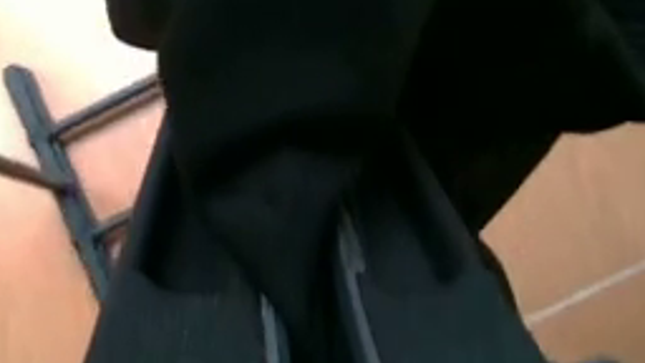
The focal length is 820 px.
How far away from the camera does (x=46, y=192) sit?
3.923 feet

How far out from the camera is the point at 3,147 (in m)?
1.192

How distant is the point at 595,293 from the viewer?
3.895 ft

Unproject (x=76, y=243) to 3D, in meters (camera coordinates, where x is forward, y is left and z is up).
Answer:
(1.162, 0.353, -0.088)

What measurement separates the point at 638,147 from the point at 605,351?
279mm

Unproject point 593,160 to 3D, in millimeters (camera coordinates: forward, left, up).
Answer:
(1201, -367, 35)

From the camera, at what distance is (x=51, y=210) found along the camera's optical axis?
1193 mm

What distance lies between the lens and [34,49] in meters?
1.205

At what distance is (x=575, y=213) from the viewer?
3.923ft

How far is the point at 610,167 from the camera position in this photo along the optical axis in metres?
1.202

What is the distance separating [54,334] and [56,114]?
320 mm

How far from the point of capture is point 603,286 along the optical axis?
46.80 inches

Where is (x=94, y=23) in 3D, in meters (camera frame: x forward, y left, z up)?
(1.207, 0.348, 0.240)

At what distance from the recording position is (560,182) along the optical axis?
1.198m
